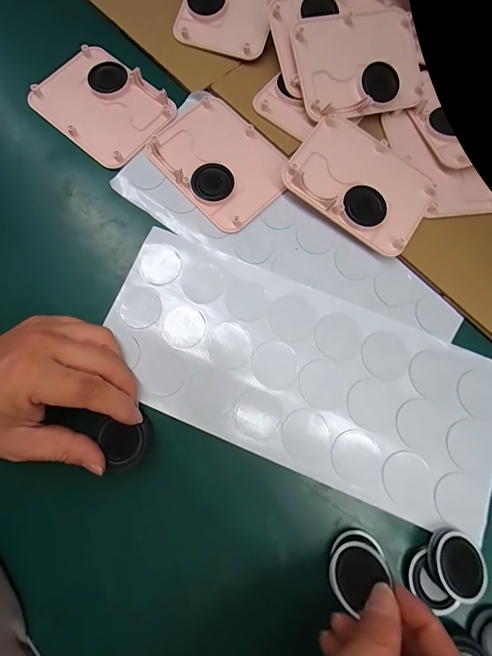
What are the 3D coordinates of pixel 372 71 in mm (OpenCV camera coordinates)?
(120, -247, 296)

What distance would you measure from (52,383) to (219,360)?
125mm

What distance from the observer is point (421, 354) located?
29.9 cm

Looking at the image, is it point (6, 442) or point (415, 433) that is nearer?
point (6, 442)

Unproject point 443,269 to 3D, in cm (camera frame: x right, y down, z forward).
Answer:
(17.4, -5.5, 30.5)

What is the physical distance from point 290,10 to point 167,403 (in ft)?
1.224

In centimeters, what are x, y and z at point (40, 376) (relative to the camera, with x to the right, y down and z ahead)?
(-12.6, 2.8, 20.0)

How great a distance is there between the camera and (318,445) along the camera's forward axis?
0.281 meters

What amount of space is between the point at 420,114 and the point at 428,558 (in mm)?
379

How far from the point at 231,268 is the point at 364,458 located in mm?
184

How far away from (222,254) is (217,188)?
61mm

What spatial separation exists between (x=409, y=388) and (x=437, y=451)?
5.0 cm

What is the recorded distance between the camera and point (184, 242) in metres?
0.289

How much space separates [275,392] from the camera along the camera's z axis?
0.930 ft

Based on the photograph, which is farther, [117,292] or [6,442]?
[117,292]

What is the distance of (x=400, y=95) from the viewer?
0.308 metres

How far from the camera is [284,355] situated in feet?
0.943

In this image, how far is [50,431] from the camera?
22.5cm

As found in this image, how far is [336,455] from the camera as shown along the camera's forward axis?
0.281 metres

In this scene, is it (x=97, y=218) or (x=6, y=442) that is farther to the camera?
(x=97, y=218)

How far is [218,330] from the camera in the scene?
0.937ft
